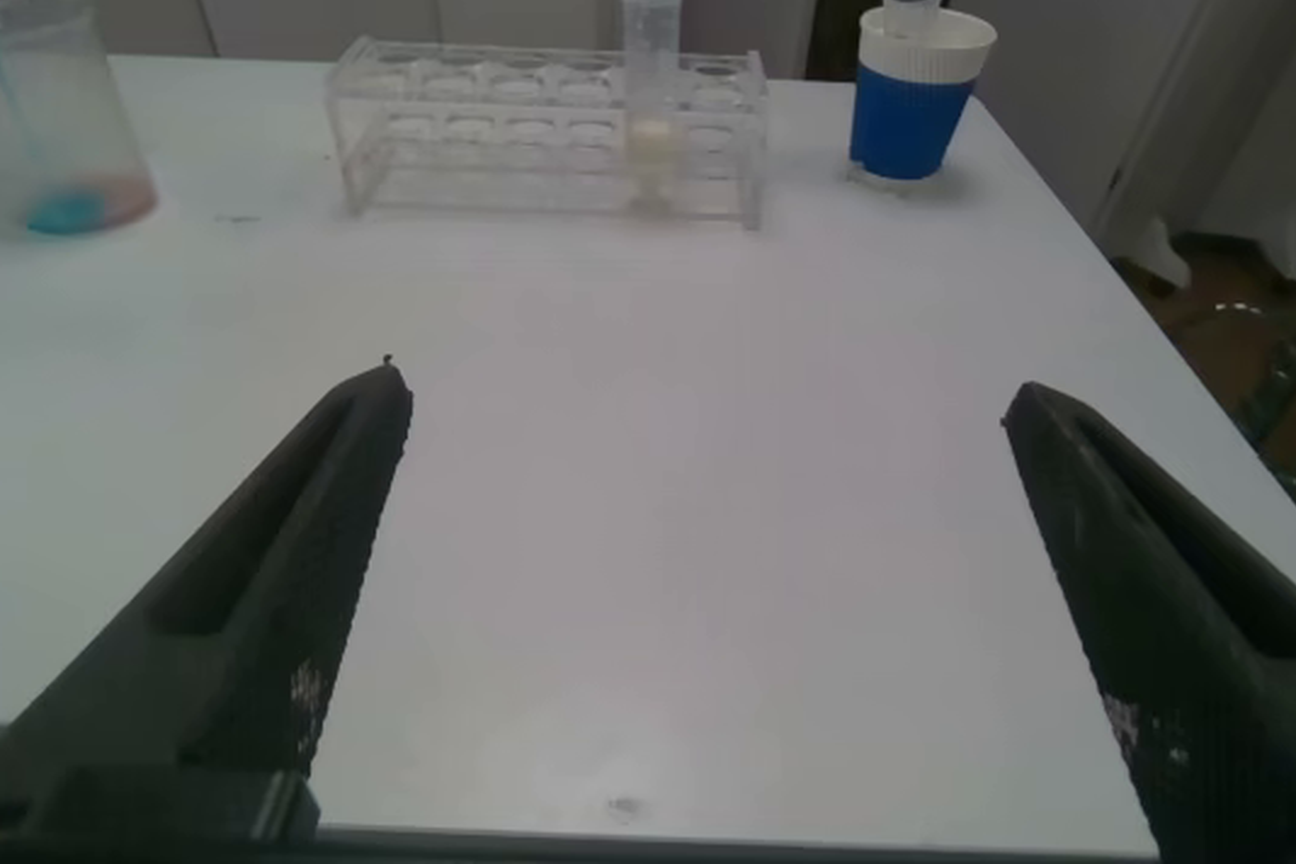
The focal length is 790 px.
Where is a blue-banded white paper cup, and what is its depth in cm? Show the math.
Location: (921, 71)
Endpoints: (858, 91), (967, 101)
Size in the image = sqrt((967 - 858)^2 + (101 - 91)^2) = 109 px
True size ≈ 6.3 cm
Distance = focal length * true size / size in the image = 790 * 6.3 / 109 = 45.7 cm
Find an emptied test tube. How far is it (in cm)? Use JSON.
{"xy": [656, 134], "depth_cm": 43.1}
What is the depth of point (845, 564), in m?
0.280
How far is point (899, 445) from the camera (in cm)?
32.6
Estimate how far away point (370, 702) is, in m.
0.238
